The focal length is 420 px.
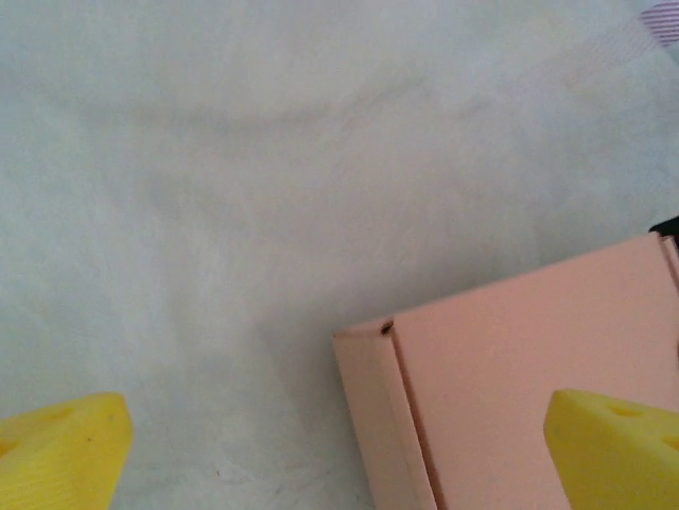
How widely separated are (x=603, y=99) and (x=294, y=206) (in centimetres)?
36.5

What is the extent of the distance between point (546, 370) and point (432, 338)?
0.166 feet

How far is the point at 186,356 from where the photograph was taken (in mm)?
140

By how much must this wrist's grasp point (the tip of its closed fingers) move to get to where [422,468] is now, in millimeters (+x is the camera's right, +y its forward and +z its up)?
(26, 32, -29)

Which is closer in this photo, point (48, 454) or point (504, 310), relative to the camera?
point (48, 454)

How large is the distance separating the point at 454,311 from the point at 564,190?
0.23m

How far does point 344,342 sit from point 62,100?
122 millimetres

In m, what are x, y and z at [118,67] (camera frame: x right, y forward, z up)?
(-0.074, 0.141, 0.065)

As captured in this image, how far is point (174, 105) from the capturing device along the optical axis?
0.15 m

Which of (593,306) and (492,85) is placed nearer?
(593,306)

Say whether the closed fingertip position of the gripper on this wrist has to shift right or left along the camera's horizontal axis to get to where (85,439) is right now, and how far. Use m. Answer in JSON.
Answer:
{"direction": "left", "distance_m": 0.048}

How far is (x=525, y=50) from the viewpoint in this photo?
0.31 m

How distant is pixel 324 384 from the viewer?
169 mm

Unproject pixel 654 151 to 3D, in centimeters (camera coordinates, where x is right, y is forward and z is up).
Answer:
(34.9, 44.8, 11.4)

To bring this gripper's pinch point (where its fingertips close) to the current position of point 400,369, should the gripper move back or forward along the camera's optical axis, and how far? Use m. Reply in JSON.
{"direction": "forward", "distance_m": 0.036}

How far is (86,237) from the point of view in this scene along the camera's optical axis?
0.421 ft

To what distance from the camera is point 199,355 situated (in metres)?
0.14

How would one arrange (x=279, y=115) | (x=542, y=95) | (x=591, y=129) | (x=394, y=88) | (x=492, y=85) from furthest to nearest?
(x=591, y=129) → (x=542, y=95) → (x=492, y=85) → (x=394, y=88) → (x=279, y=115)

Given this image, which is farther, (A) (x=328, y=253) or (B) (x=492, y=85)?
(B) (x=492, y=85)

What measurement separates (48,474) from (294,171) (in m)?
0.13

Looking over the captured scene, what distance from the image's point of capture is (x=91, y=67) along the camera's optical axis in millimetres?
136

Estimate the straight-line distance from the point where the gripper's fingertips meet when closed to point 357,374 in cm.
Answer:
5.4

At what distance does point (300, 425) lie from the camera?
6.30 inches

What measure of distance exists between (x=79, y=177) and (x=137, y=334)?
0.172 feet

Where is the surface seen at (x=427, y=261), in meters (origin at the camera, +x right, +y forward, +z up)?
(0.048, 0.214, -0.003)

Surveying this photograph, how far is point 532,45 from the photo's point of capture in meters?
0.32

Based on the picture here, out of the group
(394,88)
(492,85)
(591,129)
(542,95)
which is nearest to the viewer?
(394,88)
